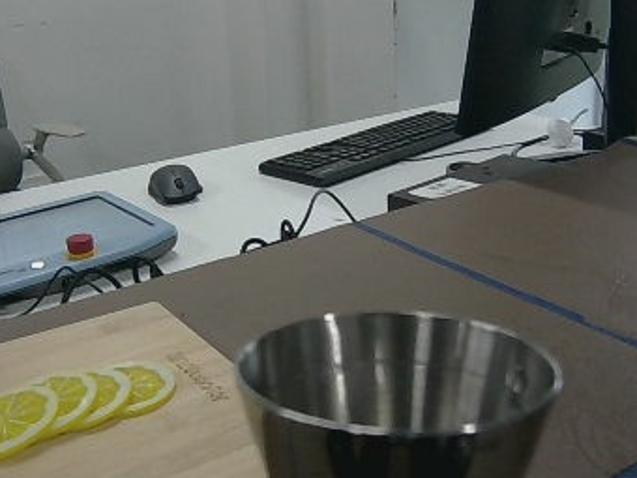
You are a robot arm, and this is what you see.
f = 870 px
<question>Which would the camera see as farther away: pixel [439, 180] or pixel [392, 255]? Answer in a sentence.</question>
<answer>Pixel [439, 180], it's more distant.</answer>
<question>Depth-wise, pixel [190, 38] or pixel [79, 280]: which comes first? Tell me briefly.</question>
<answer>pixel [79, 280]</answer>
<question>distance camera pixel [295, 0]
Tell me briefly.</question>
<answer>Around 262.0 cm.</answer>
